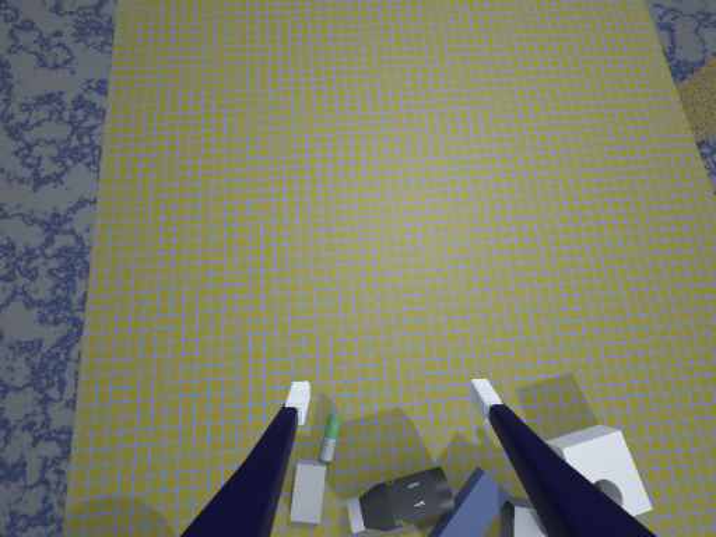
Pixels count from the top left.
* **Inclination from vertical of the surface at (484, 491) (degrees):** 90 deg
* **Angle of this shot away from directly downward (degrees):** 14 deg
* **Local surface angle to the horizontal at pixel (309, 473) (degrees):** 1 deg
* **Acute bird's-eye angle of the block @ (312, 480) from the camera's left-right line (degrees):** 84 deg
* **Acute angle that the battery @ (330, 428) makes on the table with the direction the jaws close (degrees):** 77 deg
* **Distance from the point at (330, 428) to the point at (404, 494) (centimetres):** 10.4 cm
